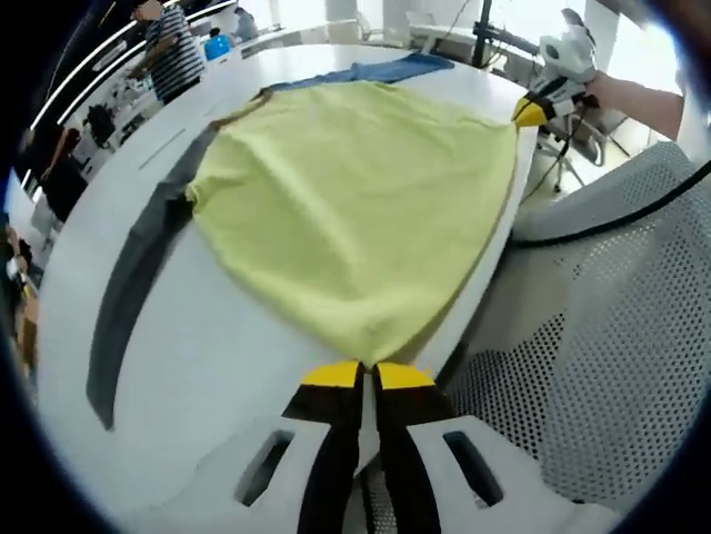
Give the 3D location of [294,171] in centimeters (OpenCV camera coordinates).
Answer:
(-6.4, -8.3, 19.5)

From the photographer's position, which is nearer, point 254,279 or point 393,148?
point 254,279

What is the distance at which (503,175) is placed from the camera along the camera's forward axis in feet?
0.618

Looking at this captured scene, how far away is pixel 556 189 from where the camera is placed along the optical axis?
1194mm

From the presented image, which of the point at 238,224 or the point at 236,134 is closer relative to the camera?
the point at 238,224

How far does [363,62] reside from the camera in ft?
1.257

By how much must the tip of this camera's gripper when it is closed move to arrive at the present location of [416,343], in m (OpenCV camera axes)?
(0.034, -0.001, 0.014)

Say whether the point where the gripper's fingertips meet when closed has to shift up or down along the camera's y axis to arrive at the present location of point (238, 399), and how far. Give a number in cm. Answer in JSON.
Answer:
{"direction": "down", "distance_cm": 3.5}

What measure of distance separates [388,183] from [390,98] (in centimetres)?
17.1

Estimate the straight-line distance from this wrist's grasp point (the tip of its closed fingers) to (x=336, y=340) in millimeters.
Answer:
20

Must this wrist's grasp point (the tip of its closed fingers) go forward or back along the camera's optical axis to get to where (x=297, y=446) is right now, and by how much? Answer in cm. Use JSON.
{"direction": "back", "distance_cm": 7.5}

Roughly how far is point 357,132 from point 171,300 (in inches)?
9.42

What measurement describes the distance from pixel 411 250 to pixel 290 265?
0.085 metres

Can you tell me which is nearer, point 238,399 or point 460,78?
point 238,399

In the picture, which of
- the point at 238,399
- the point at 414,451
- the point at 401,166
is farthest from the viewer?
the point at 401,166

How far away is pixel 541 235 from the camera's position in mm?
143

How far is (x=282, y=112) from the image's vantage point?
262 mm

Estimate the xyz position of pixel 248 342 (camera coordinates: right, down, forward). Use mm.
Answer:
(-76, 50, 133)

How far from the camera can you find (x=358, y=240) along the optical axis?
16.8cm

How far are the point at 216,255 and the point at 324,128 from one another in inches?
6.85

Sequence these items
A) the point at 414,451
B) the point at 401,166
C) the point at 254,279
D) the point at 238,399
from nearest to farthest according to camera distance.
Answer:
the point at 414,451 < the point at 238,399 < the point at 254,279 < the point at 401,166

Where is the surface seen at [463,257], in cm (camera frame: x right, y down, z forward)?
(6.9, -0.5, 15.5)

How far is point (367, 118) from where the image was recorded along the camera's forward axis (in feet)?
0.766

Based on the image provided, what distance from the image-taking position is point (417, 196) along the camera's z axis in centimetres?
18.0

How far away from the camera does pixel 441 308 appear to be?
14.4 centimetres

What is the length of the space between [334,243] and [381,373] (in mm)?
96

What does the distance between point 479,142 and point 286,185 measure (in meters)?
0.205
